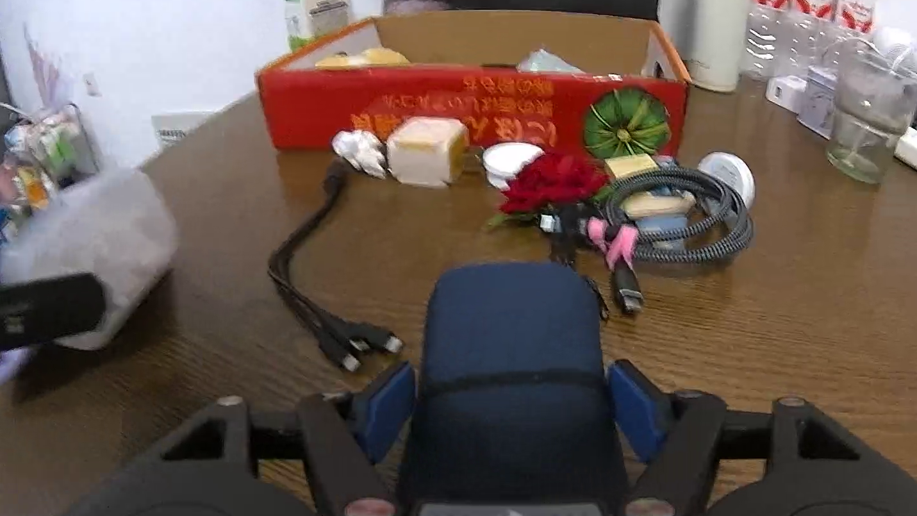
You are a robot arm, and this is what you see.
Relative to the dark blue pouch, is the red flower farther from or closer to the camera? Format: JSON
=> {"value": "farther"}
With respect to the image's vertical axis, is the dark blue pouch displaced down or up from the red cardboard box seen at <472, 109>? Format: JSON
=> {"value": "down"}
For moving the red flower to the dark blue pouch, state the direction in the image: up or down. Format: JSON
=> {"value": "down"}
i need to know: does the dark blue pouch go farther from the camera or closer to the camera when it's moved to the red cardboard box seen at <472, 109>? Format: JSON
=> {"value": "farther"}
